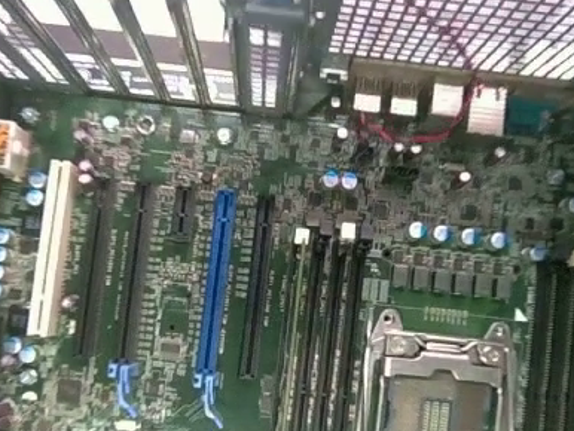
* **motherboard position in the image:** (173, 338)
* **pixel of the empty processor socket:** (437, 418)
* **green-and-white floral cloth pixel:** can't see any green-and-white floral cloth
